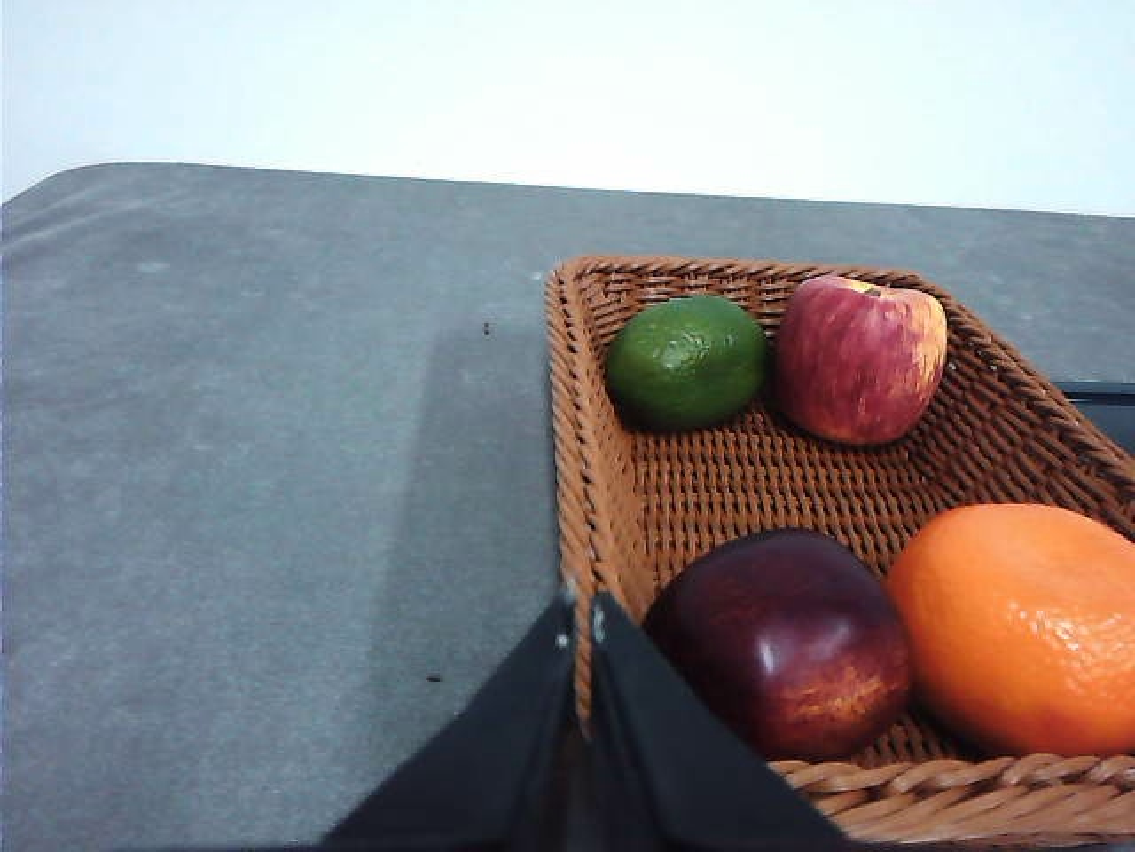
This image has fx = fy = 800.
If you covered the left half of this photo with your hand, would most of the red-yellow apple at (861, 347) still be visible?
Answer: yes
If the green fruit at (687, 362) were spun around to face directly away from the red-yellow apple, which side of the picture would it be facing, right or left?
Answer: left
